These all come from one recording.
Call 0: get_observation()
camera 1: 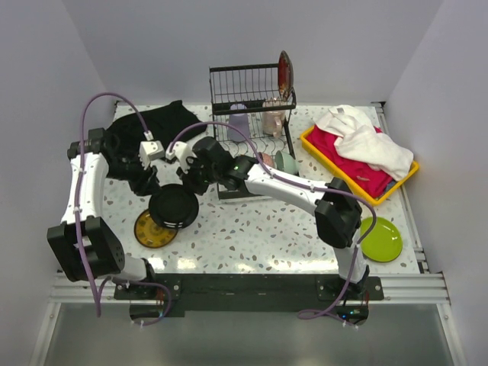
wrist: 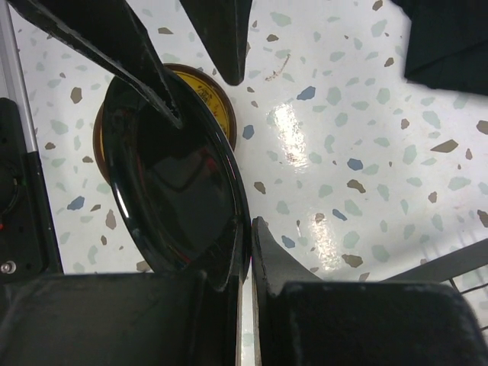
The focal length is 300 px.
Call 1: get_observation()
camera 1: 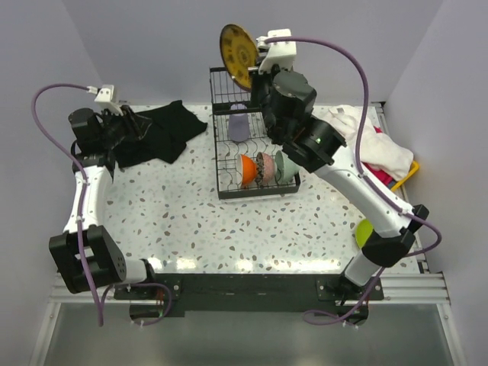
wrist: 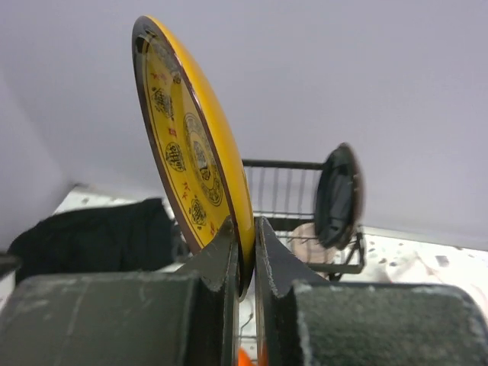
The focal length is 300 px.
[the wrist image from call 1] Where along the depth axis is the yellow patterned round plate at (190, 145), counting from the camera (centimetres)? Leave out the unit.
20.2
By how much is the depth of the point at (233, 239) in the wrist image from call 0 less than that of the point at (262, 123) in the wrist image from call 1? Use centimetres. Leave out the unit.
47.8
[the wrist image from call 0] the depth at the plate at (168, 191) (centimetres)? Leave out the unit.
19.5
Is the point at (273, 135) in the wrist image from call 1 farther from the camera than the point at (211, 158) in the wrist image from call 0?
yes
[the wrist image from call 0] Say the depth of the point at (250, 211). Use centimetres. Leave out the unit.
30.8
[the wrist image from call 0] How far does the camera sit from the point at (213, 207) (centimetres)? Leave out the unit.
17.5
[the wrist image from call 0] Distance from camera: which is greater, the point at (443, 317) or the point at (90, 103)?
point at (90, 103)
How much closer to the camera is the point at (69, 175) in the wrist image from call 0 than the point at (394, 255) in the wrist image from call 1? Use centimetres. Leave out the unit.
36.1
